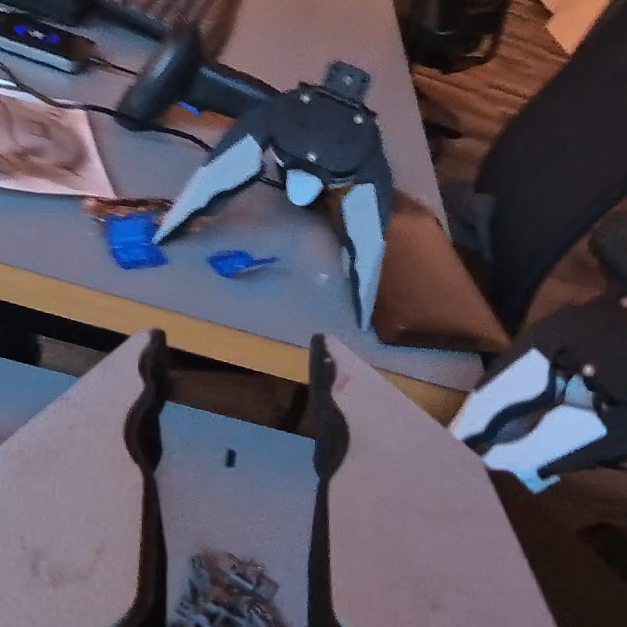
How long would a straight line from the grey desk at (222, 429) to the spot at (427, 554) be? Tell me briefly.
~39.4 centimetres
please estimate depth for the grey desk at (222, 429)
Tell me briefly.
I'd estimate 46.0 centimetres.
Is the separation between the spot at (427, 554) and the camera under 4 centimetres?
No.
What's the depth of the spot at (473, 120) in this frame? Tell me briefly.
About 350.4 centimetres.
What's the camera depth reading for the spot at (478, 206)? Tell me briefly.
That's 115.2 centimetres.
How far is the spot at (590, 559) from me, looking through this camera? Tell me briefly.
Approximately 8.1 centimetres.
